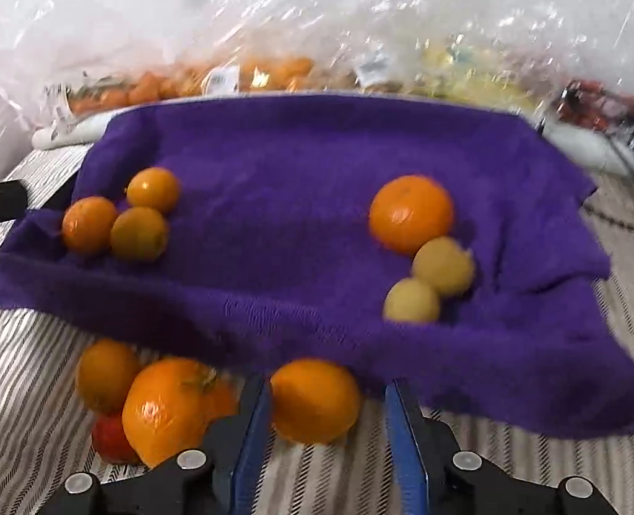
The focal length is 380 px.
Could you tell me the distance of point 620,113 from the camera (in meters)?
0.235

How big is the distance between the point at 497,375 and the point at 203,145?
28.0 centimetres

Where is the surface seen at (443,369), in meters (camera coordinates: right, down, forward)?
(0.044, 0.038, 0.124)

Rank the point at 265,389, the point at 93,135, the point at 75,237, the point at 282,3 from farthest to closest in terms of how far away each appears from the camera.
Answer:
the point at 93,135
the point at 282,3
the point at 75,237
the point at 265,389

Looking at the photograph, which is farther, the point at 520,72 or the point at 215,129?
the point at 215,129

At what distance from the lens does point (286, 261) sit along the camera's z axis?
7.87 inches

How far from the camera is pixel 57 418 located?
0.478 ft

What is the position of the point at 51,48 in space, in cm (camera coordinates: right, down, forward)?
(-29.6, -24.2, 30.3)

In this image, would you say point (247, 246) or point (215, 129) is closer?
point (247, 246)

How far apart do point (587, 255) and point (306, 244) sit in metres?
0.141

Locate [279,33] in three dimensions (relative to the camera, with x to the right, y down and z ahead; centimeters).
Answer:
(-4.0, -23.6, 35.1)

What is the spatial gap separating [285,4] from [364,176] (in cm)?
23.9

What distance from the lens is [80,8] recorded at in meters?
0.287

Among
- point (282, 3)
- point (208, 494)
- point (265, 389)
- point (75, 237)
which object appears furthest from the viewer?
point (282, 3)

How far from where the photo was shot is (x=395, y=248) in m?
0.187

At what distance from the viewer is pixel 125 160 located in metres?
0.279

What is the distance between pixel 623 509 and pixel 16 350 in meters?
0.328

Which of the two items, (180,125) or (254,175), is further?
(180,125)

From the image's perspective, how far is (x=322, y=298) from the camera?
17.9cm

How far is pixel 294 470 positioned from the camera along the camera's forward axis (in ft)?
0.415

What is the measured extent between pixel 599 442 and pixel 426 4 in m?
0.359

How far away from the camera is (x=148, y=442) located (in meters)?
0.107

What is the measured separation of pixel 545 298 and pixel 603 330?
1.52 inches
